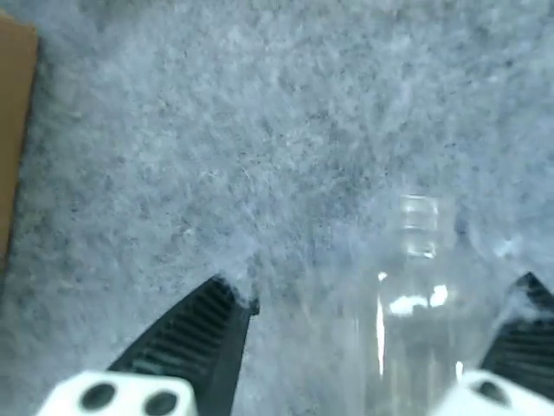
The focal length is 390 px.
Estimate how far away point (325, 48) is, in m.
0.113
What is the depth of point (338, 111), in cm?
11.7
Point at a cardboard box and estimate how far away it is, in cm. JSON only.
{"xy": [18, 38], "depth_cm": 11.0}
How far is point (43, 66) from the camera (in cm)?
12.3
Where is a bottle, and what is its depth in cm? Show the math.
Position in the image: (424, 315)
Endpoints: (359, 305), (489, 305)
Size in the image = 489 - 359 = 130 px
Physical size ≈ 4.2 cm
Depth = focal length * physical size / size in the image = 390 * 4.2 / 130 = 12.6 cm
